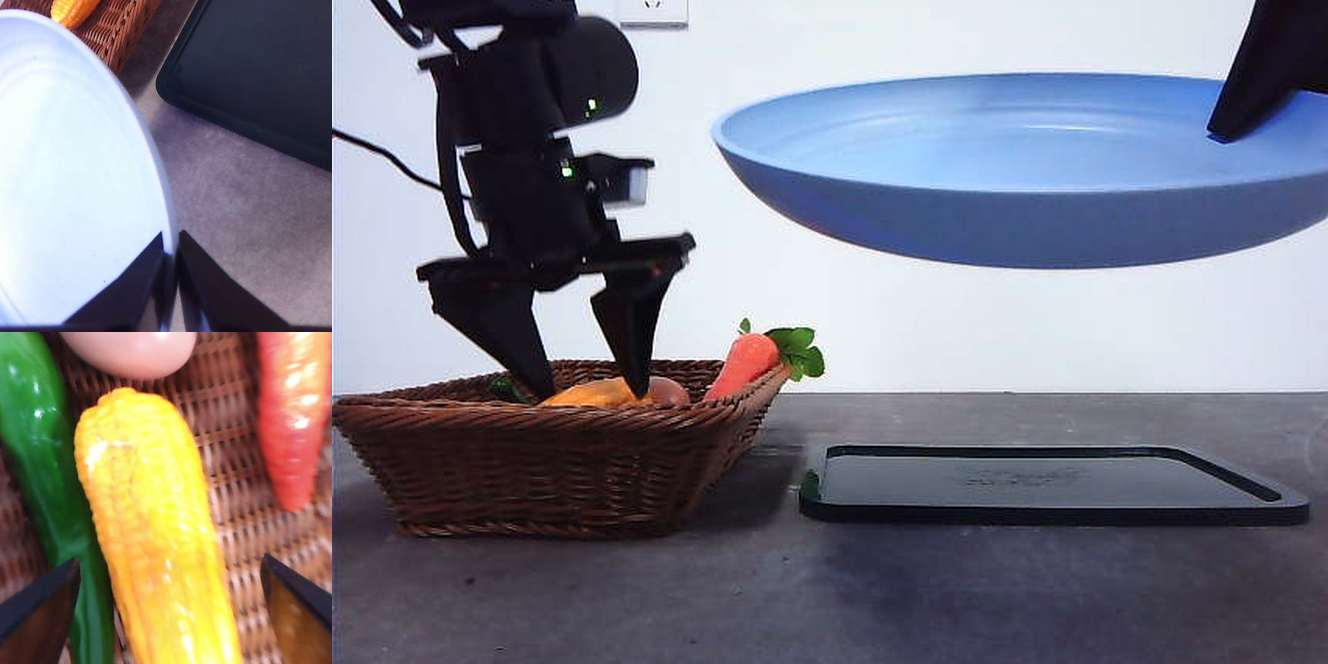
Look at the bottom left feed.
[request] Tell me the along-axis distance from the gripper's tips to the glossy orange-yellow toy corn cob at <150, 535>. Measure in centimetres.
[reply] 0.6 centimetres
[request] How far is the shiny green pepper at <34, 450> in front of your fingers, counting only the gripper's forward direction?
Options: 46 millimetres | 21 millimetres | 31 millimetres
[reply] 31 millimetres
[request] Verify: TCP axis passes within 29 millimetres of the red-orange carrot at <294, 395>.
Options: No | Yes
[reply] No
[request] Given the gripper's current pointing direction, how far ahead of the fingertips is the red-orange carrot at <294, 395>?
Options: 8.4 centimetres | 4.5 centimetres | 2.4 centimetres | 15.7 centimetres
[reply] 4.5 centimetres
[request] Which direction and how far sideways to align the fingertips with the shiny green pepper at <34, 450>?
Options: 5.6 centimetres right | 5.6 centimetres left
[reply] 5.6 centimetres left
